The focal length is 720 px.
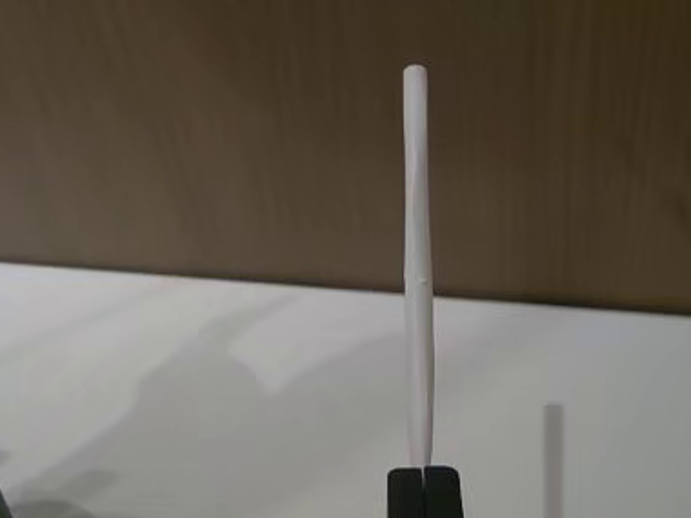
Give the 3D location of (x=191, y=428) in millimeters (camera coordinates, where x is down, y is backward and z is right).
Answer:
(91, -380, -82)

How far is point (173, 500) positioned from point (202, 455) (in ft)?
0.10

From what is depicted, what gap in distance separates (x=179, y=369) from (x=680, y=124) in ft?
0.99

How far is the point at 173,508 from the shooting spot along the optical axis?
1.097ft

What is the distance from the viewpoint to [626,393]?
355mm

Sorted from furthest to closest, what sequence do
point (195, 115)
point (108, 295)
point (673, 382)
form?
point (108, 295), point (195, 115), point (673, 382)

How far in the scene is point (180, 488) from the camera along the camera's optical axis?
1.131 feet

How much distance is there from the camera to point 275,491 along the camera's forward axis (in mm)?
334

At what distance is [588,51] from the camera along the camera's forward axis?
34.2cm

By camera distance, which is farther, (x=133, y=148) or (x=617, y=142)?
(x=133, y=148)

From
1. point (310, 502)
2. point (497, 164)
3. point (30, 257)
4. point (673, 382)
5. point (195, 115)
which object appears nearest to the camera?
point (310, 502)

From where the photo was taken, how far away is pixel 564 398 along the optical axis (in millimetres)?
358

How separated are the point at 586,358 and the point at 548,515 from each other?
107 millimetres

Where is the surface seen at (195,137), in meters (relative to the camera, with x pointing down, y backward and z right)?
(-0.074, -0.448, -0.091)

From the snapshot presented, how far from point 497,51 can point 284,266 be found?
0.664 feet

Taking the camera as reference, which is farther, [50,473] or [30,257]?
[30,257]

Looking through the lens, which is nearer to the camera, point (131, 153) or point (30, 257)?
point (131, 153)

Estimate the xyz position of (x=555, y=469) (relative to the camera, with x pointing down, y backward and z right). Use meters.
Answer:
(0.098, -0.322, 0.098)

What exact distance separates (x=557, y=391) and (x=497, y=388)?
3.1cm

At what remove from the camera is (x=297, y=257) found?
0.47m

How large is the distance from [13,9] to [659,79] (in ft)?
1.19

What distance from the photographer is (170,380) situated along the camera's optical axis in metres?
0.42

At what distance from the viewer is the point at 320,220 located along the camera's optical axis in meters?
0.45
